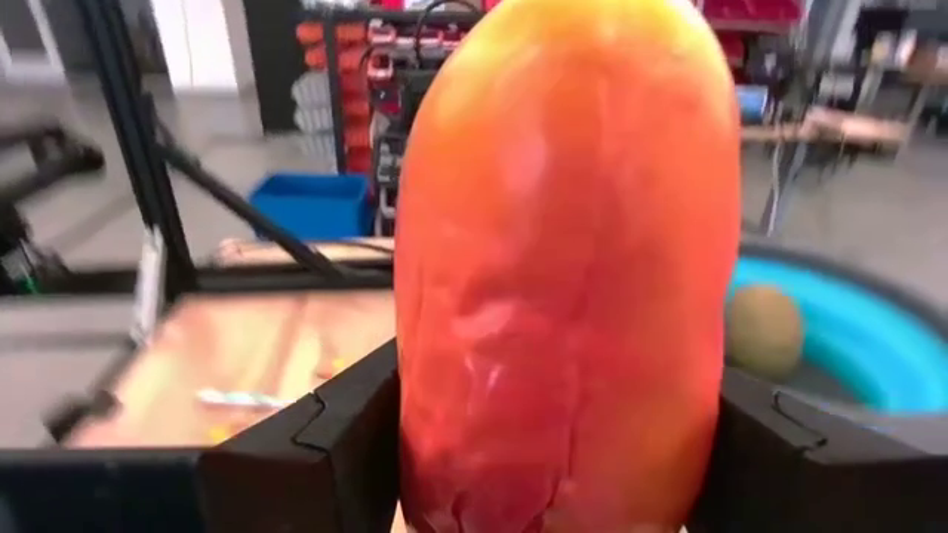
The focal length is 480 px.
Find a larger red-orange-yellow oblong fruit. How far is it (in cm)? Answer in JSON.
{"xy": [568, 237], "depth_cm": 6.0}
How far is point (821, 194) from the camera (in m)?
4.09
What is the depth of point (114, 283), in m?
0.71
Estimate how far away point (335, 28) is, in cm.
236.8
